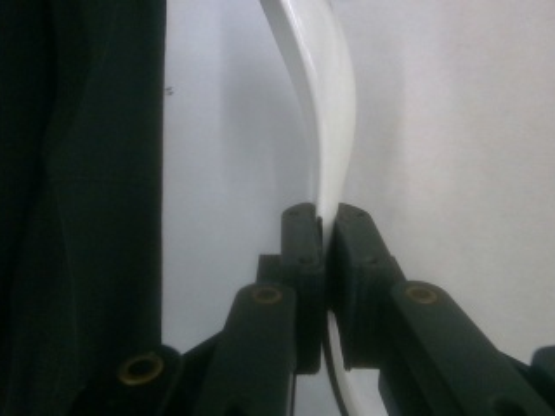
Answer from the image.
Of pixel <469, 236> and the slim white utensil handle seen at <321, 122>, the more remote from the camera is pixel <469, 236>.
From where the picture was taken, pixel <295, 21> is about 3.3 in away.
Measured from the camera, pixel <137, 304> is 4.8 in away.
